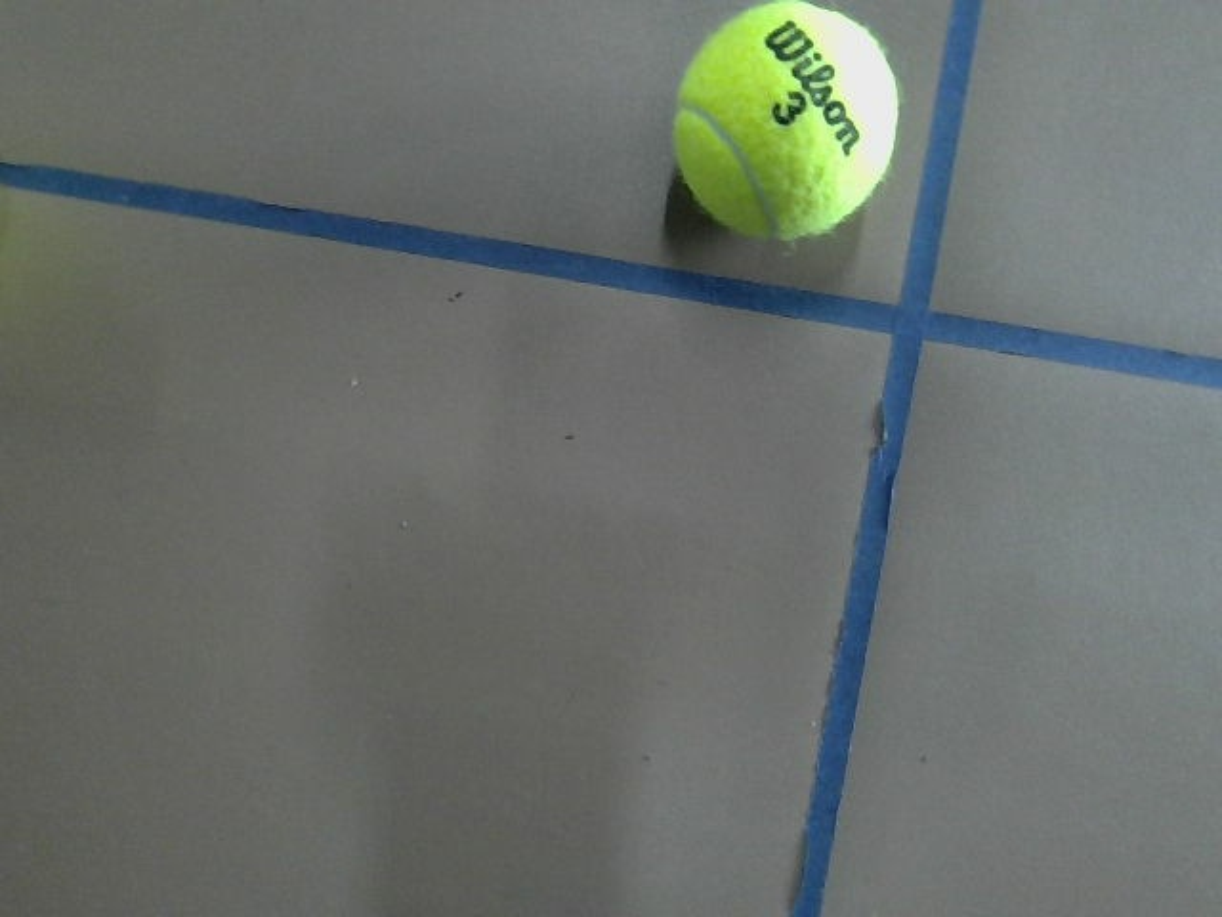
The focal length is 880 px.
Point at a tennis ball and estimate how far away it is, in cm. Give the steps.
Pixel: (787, 94)
Edge pixels: (678, 106), (894, 133)
Size in the image = sqrt((894 - 678)**2 + (133 - 106)**2) = 218 px
Physical size ~ 6.5 cm
Depth = focal length * physical size / size in the image = 880 * 6.5 / 218 = 26.2 cm
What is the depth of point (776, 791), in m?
0.308
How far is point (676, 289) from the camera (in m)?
0.314
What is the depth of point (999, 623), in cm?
30.4
